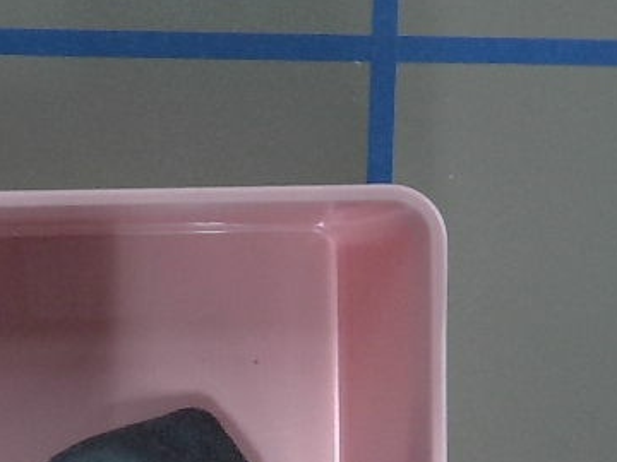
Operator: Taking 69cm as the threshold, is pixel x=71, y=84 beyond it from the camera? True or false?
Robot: False.
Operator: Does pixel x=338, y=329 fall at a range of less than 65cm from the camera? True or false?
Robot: True.
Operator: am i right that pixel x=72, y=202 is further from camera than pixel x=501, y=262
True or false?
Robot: False.
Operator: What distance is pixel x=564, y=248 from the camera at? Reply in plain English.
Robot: Estimated at 33.2cm.
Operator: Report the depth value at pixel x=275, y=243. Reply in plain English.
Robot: Close to 31.2cm.
